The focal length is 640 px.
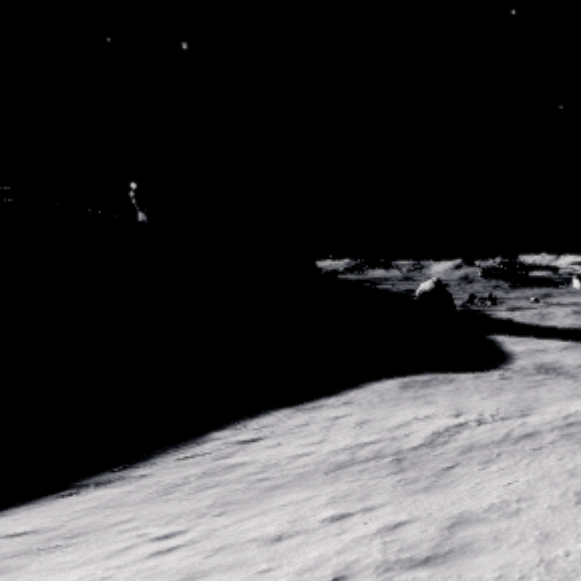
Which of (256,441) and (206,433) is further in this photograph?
(206,433)

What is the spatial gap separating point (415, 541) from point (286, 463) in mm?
8240

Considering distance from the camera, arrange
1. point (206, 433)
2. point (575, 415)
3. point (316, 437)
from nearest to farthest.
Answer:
1. point (575, 415)
2. point (316, 437)
3. point (206, 433)

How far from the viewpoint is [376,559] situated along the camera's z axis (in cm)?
898

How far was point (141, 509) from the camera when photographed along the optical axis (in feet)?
48.8

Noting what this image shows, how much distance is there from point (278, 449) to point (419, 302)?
185 ft

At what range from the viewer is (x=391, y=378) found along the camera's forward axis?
32.9 m

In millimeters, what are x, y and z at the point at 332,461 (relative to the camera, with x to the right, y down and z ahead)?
(1172, 4678, 16730)

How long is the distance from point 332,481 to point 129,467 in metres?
7.58

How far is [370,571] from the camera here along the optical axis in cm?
853

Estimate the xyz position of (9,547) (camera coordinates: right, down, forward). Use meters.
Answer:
(-5.80, 5.43, 13.22)

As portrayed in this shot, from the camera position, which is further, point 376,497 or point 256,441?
point 256,441

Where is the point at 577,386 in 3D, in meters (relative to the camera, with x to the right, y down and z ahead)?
(11.81, 4.06, 25.15)

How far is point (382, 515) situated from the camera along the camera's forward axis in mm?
11290

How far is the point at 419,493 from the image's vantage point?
1237cm

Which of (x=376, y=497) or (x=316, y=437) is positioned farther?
(x=316, y=437)

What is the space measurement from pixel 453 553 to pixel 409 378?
24097 millimetres

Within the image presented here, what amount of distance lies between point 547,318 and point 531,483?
47917mm

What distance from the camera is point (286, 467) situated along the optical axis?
16.9 metres

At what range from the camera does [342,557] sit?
935 centimetres

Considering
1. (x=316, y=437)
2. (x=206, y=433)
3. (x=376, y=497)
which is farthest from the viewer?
(x=206, y=433)

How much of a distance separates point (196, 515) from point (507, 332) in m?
42.9

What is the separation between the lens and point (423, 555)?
8776 millimetres
